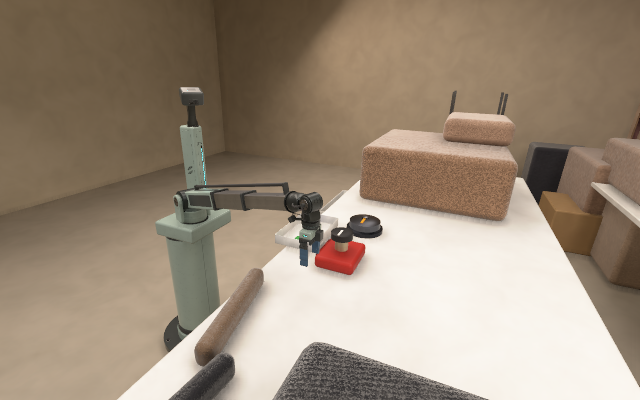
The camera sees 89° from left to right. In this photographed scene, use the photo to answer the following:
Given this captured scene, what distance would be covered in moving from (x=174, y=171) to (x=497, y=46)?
18.730ft

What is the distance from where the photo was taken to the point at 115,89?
4989 mm

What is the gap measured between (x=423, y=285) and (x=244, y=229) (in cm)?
274.9

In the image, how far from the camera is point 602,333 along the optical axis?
3.640 ft

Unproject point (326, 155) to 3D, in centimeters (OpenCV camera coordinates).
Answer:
(13.2, -90.4, 660.0)

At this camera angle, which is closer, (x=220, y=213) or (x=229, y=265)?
(x=220, y=213)

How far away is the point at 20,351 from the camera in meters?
2.058

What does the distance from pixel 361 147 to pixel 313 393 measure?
19.191 feet

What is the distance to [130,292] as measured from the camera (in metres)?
2.636

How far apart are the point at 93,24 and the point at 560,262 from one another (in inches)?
233.96

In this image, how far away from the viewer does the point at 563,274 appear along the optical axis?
4.745 feet

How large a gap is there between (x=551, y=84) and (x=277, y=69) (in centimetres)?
464.5

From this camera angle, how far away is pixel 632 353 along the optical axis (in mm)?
2172

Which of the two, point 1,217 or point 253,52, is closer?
point 1,217

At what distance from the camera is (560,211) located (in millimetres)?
3350

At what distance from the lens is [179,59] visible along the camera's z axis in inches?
235.73

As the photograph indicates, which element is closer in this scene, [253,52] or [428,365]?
[428,365]

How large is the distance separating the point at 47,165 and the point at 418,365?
5242 millimetres

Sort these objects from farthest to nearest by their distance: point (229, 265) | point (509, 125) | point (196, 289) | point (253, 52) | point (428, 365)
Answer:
point (253, 52)
point (229, 265)
point (509, 125)
point (196, 289)
point (428, 365)

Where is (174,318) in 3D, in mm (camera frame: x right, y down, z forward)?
(-1032, 840, 2305)

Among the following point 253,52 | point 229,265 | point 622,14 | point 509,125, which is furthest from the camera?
point 253,52

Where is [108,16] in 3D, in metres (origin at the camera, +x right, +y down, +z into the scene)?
(-3.073, -2.666, 4.722)

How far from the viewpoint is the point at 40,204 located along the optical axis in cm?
430.3
